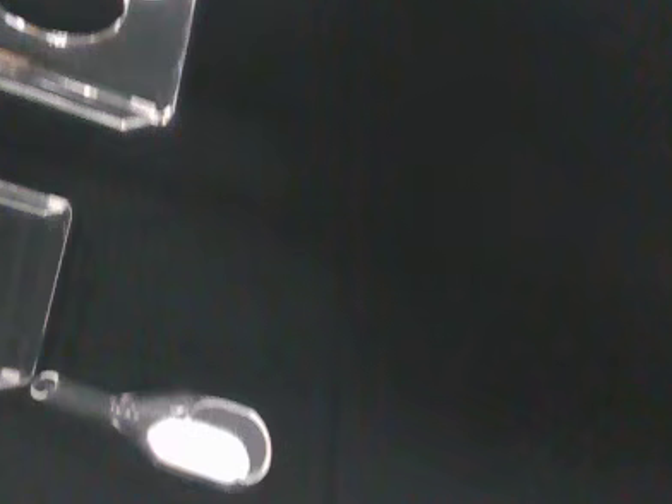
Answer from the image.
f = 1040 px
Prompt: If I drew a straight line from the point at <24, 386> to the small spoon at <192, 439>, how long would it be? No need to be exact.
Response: ~76 millimeters

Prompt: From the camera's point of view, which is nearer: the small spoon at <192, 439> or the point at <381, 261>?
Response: The small spoon at <192, 439>

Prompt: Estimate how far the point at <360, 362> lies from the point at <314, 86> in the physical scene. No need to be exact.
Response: ~173 millimeters

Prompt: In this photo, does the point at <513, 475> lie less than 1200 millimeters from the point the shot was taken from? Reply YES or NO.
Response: YES

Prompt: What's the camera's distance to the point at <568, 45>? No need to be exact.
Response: ~738 millimeters

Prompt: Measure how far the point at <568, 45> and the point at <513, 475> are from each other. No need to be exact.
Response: ~335 millimeters

